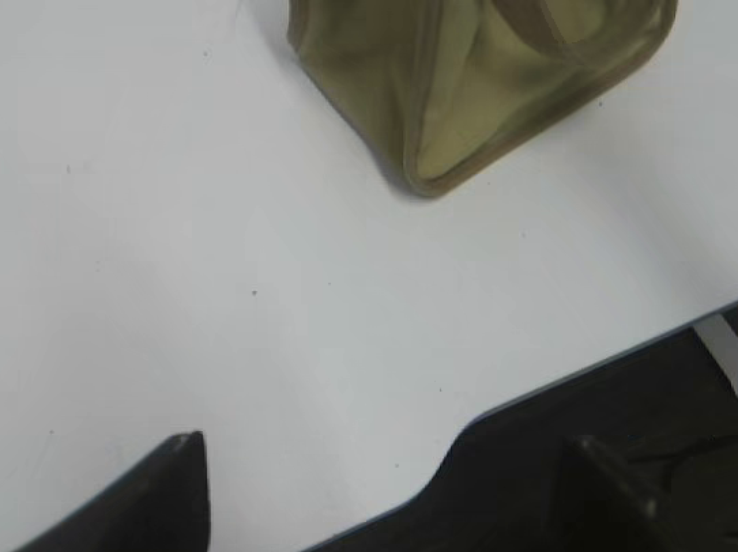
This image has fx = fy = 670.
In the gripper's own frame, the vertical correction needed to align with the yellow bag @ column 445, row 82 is 2.2 inches up.
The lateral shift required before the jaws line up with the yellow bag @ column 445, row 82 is 1.5 inches right.
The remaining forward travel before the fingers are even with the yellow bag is 10.8 inches.
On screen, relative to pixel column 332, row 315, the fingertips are lower.
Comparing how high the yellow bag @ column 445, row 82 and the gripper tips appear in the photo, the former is higher.
